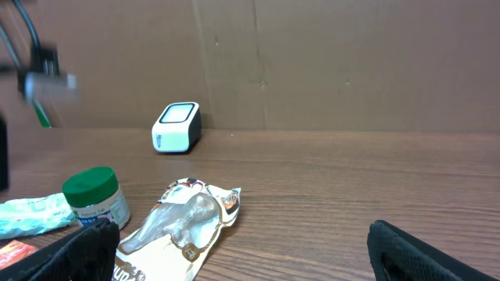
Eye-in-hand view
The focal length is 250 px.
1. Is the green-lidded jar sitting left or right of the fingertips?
left
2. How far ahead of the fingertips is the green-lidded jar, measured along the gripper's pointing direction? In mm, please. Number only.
198
